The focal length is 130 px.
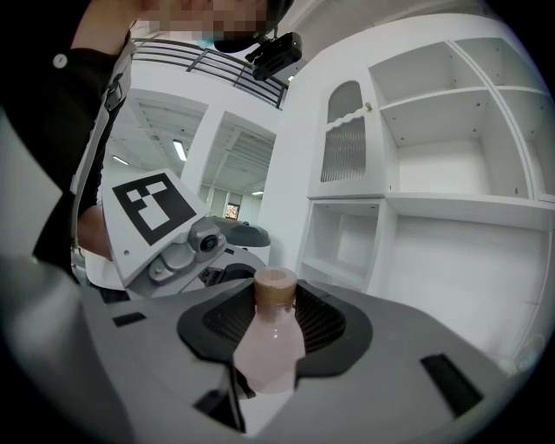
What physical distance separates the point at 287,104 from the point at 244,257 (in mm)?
2320

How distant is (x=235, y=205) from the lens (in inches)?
191.02

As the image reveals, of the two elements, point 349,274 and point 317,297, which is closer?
point 317,297

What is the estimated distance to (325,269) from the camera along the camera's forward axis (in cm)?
42.2

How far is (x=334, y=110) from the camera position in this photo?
46.2cm

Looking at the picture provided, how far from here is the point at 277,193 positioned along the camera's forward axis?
1.338m

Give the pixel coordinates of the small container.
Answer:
[270, 342]

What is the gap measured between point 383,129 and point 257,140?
98.53 inches

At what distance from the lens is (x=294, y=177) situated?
113.6cm

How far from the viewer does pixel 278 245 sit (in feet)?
3.781

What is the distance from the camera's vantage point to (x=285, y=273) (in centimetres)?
10.4

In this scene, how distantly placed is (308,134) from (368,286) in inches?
47.88

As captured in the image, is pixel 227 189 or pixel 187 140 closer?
pixel 187 140

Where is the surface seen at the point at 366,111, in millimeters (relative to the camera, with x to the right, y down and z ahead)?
(321, -382, 329)

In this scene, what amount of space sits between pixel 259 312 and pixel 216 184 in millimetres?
5287

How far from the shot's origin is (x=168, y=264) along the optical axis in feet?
0.241

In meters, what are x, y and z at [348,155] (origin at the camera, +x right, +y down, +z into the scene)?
(0.250, -0.219, 0.394)

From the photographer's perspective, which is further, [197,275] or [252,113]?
[252,113]
